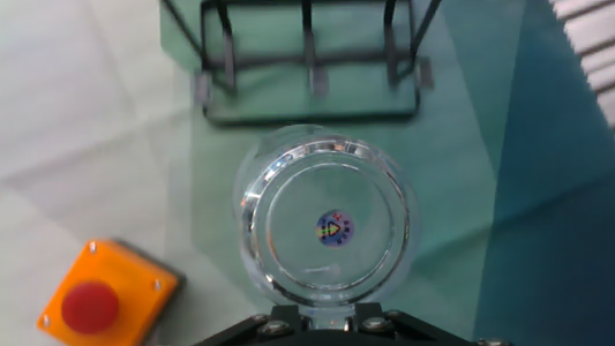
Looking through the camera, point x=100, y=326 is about 39 centimetres away.
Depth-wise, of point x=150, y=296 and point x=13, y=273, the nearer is point x=150, y=296.
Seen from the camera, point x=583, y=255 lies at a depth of 47 centimetres.
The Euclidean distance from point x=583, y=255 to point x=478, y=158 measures 13 centimetres.
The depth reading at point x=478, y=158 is 48 centimetres.
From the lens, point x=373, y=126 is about 49 centimetres away.
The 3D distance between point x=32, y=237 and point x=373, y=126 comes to 32 centimetres.
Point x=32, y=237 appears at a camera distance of 48 centimetres.
